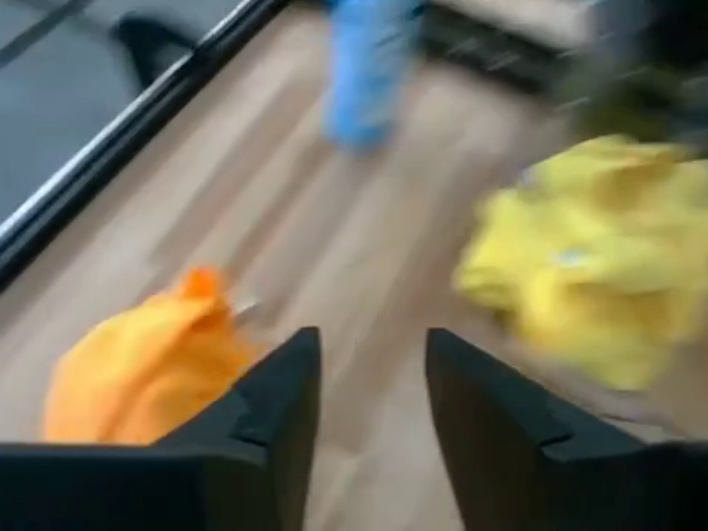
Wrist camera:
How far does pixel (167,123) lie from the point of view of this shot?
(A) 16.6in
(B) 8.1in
(A) 16.6in
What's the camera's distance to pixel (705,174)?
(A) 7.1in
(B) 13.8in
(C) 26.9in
(B) 13.8in
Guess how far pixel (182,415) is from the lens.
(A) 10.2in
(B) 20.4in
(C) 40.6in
(A) 10.2in
